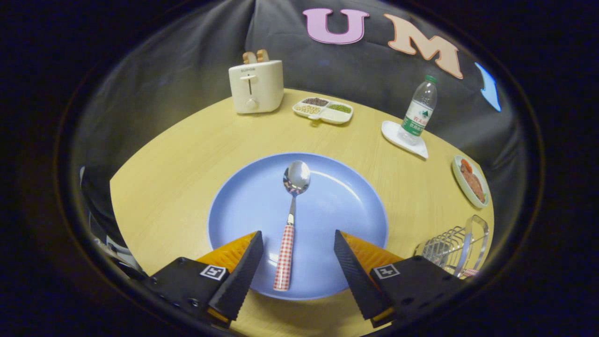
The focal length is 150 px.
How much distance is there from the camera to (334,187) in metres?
0.213

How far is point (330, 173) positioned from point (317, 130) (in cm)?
15.3

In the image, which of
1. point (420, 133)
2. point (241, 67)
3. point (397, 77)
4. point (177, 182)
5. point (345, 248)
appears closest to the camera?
point (345, 248)

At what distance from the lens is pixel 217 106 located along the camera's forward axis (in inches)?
17.73

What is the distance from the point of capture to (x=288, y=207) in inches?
7.48

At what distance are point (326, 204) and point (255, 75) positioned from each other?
0.358 meters

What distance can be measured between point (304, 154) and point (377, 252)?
0.180 m

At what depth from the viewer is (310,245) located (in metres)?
0.157

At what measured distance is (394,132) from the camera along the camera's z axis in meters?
0.355

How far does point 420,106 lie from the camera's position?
24.2cm

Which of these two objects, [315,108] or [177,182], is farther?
[315,108]

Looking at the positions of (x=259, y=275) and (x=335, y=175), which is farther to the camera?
(x=335, y=175)

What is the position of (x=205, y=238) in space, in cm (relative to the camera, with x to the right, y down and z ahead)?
(-12.8, 9.6, 15.4)

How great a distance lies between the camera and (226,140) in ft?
0.982

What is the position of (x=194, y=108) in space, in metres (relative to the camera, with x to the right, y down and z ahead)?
(-0.584, -0.406, 0.596)

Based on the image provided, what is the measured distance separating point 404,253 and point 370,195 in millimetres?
111

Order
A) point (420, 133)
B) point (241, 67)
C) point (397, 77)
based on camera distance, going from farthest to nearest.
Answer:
point (397, 77)
point (420, 133)
point (241, 67)

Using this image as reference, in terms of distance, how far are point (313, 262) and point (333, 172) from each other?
0.146 metres

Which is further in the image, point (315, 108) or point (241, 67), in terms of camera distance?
point (315, 108)

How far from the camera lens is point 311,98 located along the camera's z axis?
1.447 feet

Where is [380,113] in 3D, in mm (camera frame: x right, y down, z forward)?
(274, -251, 455)

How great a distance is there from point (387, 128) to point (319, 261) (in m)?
0.409

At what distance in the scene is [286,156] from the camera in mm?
230
